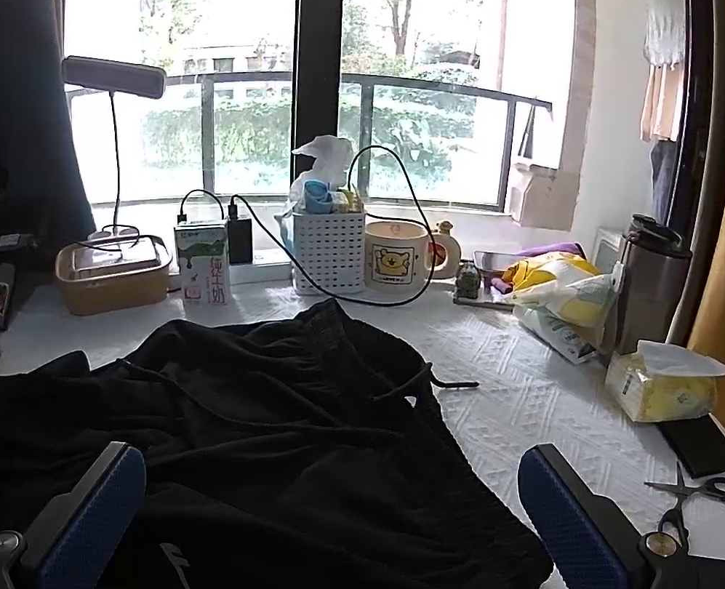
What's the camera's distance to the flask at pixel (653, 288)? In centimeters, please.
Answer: 40.1
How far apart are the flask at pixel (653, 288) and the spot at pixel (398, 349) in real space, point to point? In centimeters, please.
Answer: 28.1
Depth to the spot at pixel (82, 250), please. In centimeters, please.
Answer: 54.4
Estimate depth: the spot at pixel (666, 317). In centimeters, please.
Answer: 40.9
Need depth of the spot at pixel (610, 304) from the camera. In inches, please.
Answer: 16.7
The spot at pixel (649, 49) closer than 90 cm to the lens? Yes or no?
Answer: no
